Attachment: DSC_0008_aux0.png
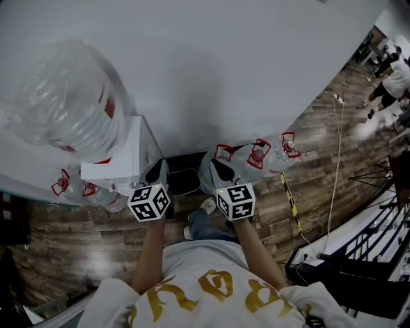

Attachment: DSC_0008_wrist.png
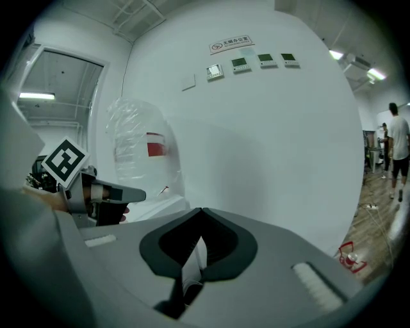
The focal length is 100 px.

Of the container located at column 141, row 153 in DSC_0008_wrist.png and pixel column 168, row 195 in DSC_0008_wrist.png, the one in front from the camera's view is the container located at column 141, row 153 in DSC_0008_wrist.png.
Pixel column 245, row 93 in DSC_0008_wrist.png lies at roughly 13.4 in from the camera.
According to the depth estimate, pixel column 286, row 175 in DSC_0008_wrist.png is 12.3 in from the camera.
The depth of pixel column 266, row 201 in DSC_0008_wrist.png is 13.7 in.
